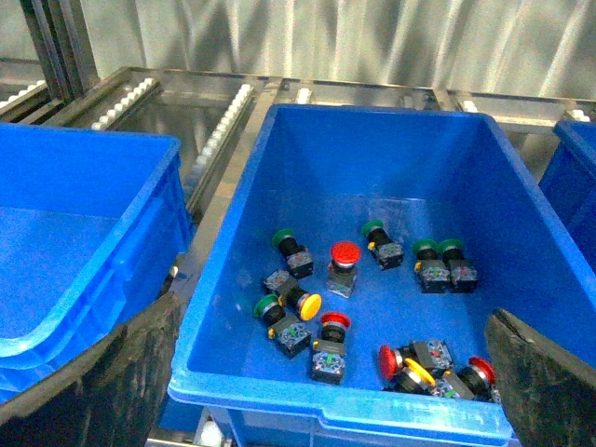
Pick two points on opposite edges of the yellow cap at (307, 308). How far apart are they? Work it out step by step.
Actual size ≈ 3.8 cm
Endpoints: (299, 317), (320, 296)
Size in pixels = sqrt((320 - 299)^2 + (317 - 296)^2) = 30 px
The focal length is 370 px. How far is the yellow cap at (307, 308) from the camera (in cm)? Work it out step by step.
Depth = focal length * actual size / size in pixels = 370 * 3.8 / 30 = 46.9 cm
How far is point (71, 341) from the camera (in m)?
0.313
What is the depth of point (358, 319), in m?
0.492
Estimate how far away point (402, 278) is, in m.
0.553
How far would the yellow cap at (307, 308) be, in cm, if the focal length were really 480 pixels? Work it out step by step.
Depth = focal length * actual size / size in pixels = 480 * 3.8 / 30 = 60.8 cm
